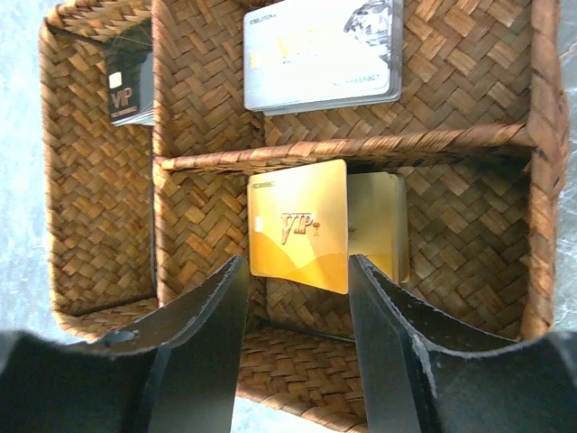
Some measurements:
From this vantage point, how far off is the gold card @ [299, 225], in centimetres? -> Measured from the camera, the gold card @ [299, 225] is 19.0 cm away.
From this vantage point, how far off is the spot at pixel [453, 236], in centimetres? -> Measured from the camera, the spot at pixel [453, 236] is 17.6 cm away.
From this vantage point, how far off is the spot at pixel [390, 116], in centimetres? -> Measured from the camera, the spot at pixel [390, 116] is 19.0 cm away.
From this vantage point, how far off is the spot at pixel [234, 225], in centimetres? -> Measured from the camera, the spot at pixel [234, 225] is 21.8 cm away.
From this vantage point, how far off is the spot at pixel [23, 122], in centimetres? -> Measured from the camera, the spot at pixel [23, 122] is 42.7 cm away.
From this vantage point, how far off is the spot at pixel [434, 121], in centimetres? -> Measured from the camera, the spot at pixel [434, 121] is 17.8 cm away.
